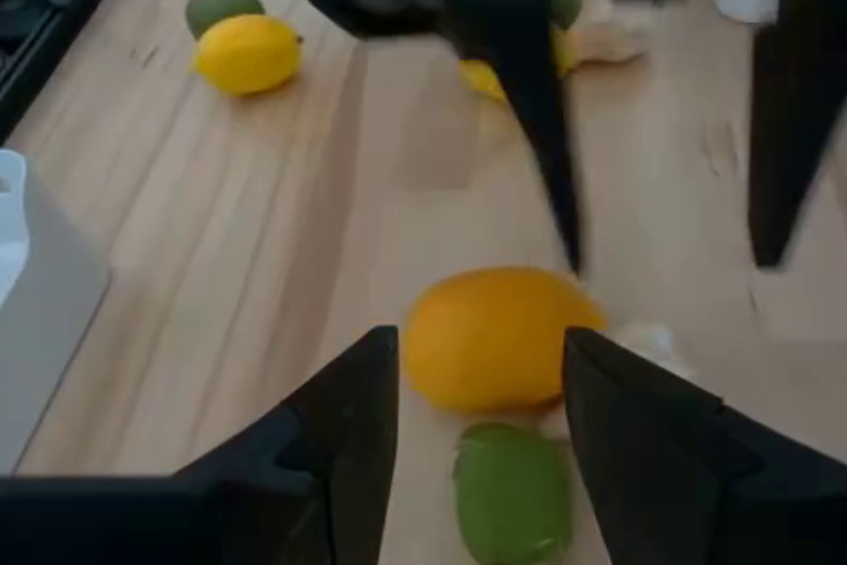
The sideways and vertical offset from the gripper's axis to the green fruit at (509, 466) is 0.7 in to the right and 3.4 in down.
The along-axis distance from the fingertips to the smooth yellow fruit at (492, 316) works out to 4.4 in.
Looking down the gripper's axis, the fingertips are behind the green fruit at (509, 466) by 3.1 in.
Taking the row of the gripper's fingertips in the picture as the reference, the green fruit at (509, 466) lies below it.
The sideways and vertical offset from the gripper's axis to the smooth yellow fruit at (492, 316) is 0.5 in to the right and 1.8 in down.
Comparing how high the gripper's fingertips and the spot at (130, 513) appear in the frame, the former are higher.
